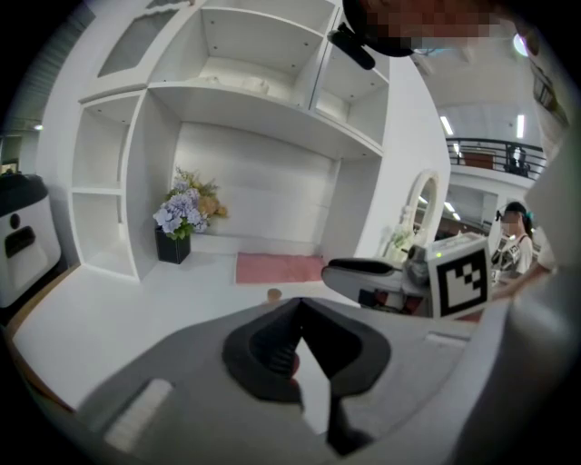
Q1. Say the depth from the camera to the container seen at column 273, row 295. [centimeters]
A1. 25.8 centimeters

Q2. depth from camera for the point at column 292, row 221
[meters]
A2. 0.604 meters

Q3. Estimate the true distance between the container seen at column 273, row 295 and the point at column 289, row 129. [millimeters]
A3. 456 millimeters

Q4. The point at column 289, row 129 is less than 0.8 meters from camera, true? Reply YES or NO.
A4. YES

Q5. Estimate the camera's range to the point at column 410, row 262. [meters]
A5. 0.128 meters

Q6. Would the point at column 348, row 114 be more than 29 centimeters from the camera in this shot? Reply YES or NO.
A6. YES

